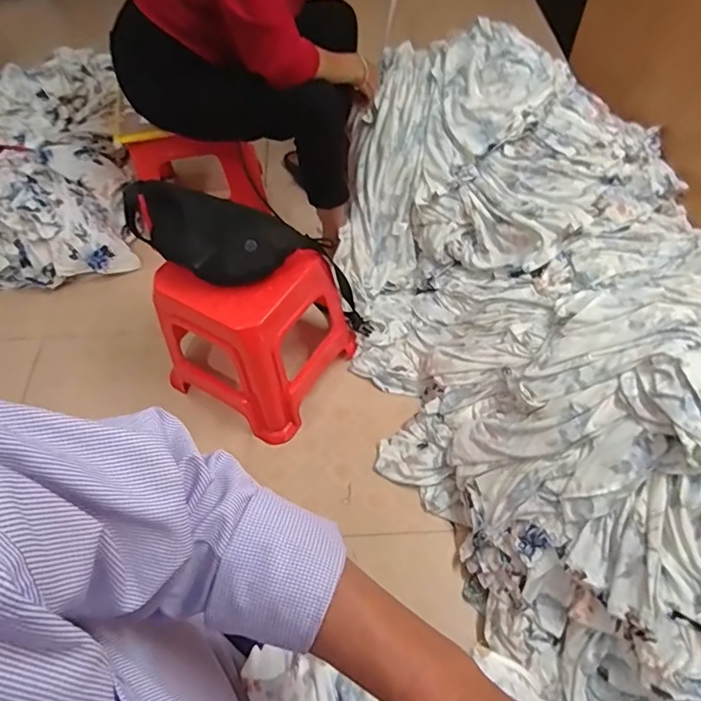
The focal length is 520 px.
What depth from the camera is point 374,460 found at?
105.0cm

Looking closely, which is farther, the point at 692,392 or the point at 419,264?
the point at 419,264

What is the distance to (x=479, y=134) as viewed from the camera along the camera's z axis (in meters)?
1.216

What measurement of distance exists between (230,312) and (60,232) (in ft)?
2.184

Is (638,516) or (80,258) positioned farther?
(80,258)

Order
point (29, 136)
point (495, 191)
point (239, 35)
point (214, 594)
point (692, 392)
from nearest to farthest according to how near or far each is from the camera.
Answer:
point (214, 594)
point (692, 392)
point (239, 35)
point (495, 191)
point (29, 136)

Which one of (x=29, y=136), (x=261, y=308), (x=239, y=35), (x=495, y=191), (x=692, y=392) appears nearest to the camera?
(x=692, y=392)

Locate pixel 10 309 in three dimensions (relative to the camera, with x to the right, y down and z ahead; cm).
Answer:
(-87.2, -10.2, 133.9)

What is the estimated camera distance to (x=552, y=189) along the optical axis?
1.161m

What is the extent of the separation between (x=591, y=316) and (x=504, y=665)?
602mm

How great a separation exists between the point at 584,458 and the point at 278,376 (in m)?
0.545

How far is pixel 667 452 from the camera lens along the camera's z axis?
719 millimetres

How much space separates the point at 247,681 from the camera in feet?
1.322

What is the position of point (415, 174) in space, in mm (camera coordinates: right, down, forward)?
(152, -409, 1253)

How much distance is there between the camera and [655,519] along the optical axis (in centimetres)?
70.7

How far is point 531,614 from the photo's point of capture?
0.803m

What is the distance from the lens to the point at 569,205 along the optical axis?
112.6cm

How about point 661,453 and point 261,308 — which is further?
point 261,308

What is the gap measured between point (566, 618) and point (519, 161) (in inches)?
36.59

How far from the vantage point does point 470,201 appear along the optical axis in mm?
1217

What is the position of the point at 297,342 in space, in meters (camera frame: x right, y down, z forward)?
(-0.124, -0.018, 1.230)

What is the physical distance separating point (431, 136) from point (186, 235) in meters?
0.630

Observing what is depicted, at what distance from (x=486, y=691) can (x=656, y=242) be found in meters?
1.018
